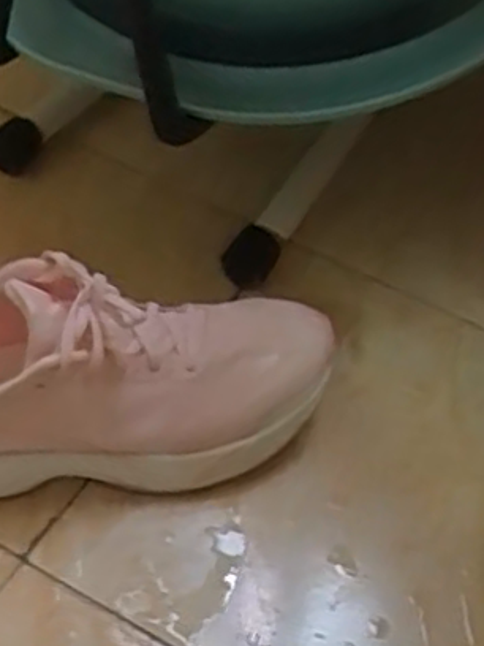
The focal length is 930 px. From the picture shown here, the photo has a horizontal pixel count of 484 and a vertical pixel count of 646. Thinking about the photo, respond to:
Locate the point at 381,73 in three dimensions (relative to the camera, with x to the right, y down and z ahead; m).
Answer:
(0.075, -0.131, 0.519)

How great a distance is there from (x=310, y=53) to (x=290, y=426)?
20.0 centimetres

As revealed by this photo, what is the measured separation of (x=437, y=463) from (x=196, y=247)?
0.239 meters

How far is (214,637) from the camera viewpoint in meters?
0.478

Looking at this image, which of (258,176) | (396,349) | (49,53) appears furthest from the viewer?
(258,176)

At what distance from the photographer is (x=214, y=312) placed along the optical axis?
53.3cm

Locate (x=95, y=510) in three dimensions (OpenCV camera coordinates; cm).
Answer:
(-8.3, 10.7, 51.9)

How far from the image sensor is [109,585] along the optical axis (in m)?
0.489

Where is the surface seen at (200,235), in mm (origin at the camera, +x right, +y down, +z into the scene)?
(-30, -62, 686)

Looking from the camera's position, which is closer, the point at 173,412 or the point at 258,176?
the point at 173,412

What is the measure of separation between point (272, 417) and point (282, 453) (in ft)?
0.117

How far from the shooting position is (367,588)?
502mm

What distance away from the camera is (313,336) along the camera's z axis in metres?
0.537

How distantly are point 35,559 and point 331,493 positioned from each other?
0.570ft

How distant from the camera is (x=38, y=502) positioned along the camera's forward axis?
20.19 inches

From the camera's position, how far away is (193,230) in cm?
68.8

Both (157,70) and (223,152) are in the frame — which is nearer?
(157,70)

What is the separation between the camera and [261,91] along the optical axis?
20.90 inches

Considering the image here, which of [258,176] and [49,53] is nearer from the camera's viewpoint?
[49,53]

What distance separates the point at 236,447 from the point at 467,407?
164mm

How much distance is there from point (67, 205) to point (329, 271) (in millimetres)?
200

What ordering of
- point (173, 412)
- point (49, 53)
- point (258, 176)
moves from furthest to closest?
point (258, 176)
point (49, 53)
point (173, 412)

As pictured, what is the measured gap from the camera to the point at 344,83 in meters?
0.525
